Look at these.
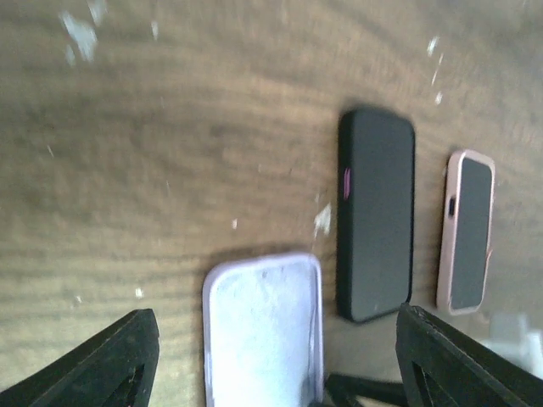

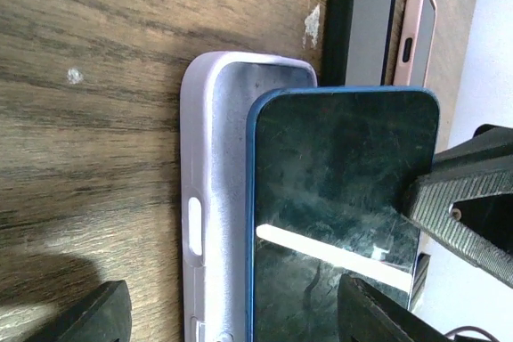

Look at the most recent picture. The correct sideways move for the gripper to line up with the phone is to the right.
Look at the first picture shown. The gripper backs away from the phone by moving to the left.
